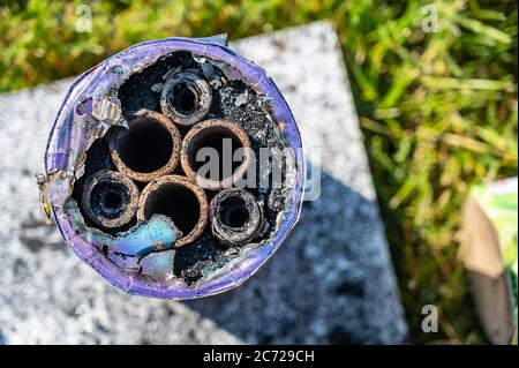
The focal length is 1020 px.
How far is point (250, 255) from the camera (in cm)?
30.5
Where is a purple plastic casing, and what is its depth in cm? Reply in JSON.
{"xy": [77, 145], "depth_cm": 31.0}
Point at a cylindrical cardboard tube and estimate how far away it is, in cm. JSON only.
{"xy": [215, 154], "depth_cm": 32.2}
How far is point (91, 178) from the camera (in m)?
0.307
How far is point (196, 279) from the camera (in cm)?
30.9
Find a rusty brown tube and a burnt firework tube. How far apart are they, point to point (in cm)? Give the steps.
Rusty brown tube: pixel (147, 147), depth ≈ 32.8 cm
Burnt firework tube: pixel (158, 163), depth ≈ 33.2 cm
Offset in the image plane ≈ 0.6 cm
Depth offset = 33.2 − 32.8 = 0.4 cm
Distance = √(offset in the image plane² + depth offset²) = √(0.6² + 0.4²) = 0.7 cm
